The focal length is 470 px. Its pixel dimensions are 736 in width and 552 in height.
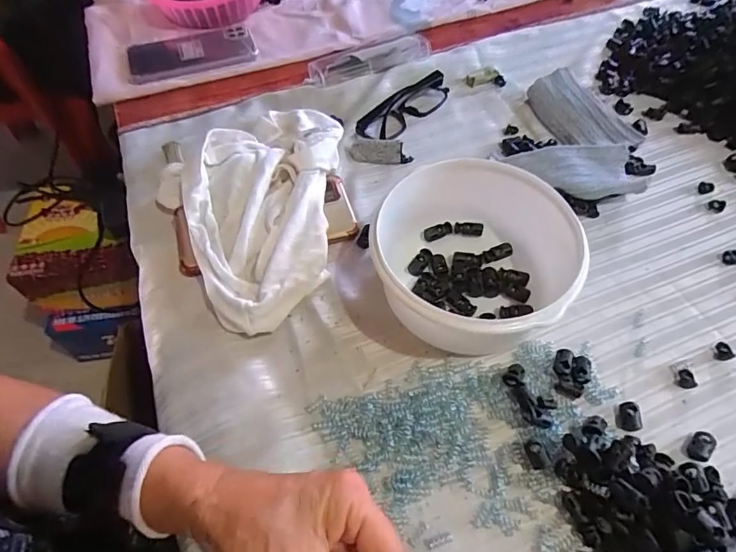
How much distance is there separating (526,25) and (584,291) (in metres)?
0.481

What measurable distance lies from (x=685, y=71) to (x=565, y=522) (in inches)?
20.92

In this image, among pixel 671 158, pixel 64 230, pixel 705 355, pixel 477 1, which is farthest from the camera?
pixel 64 230

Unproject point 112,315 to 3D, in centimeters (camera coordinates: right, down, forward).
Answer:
(-47.5, 7.2, 88.9)

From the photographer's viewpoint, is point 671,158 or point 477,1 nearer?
point 671,158

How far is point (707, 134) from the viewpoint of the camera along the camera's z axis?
53.0 centimetres

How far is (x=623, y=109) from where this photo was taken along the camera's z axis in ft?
1.821

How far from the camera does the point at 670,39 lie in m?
0.593

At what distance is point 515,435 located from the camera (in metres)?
0.354

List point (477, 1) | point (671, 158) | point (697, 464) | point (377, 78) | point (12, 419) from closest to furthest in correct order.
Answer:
point (12, 419) → point (697, 464) → point (671, 158) → point (377, 78) → point (477, 1)

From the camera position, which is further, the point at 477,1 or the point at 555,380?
the point at 477,1

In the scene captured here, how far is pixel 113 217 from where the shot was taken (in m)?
0.816

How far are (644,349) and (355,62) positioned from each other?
0.474m

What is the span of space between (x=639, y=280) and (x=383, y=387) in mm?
251

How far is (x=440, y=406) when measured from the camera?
14.24 inches

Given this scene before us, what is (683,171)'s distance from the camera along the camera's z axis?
500mm

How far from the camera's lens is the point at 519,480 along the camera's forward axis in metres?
0.337

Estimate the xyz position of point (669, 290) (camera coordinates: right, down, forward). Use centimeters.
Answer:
(26.6, 1.3, 41.8)

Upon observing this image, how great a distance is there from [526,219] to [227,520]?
33.5 cm

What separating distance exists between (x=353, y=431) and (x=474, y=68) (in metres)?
0.490

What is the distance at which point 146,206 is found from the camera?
1.589 feet

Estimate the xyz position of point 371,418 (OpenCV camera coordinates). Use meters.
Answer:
(0.003, 0.107, 0.361)

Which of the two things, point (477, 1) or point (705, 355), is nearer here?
point (705, 355)
